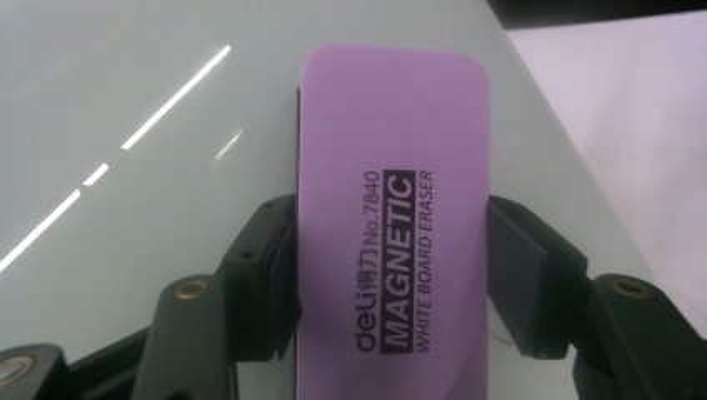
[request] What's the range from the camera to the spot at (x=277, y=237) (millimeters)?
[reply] 75 mm
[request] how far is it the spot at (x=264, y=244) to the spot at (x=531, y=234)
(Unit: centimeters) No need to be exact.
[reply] 5 cm
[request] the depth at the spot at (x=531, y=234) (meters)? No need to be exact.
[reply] 0.07 m
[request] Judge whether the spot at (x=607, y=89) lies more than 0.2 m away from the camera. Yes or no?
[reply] yes
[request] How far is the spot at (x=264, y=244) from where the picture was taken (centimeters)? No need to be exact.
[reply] 7 cm
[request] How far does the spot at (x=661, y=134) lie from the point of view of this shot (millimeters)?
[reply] 288 mm
